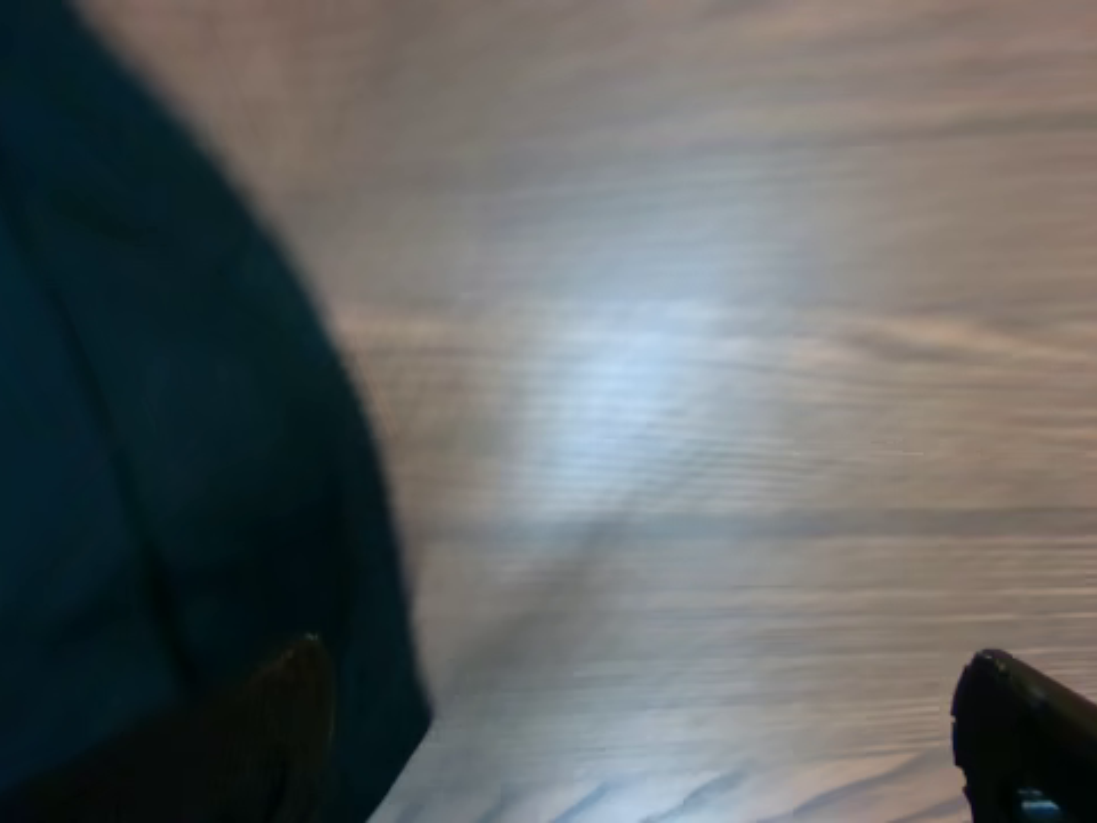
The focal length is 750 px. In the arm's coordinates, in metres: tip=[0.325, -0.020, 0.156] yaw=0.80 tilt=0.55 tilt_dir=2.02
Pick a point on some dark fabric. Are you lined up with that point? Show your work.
Dark fabric: pixel (156, 533)
Where the gripper would land: (548, 539)
Gap right in the image ≈ -0.120 m
Gap up in the image ≈ 0.003 m
Image right, in the arm's axes = (cos(yaw), sin(yaw)) = (cos(0.80), sin(0.80)) = (0.697, 0.717)
Image up, in the arm's axes = (-sin(yaw), cos(yaw)) = (-0.717, 0.697)
Move = gap right × image right + gap up × image up = -0.120 × (0.697, 0.717) + 0.003 × (-0.717, 0.697) = (-0.086, -0.084) m
Target = tip + move = (0.325, -0.020) + (-0.086, -0.084) = (0.239, -0.104) m
Length of the move = √((-0.086)² + (-0.084)²) = 0.120 m
Lined up (within 0.02 m)? 0.120 ≥ 0.02, so no
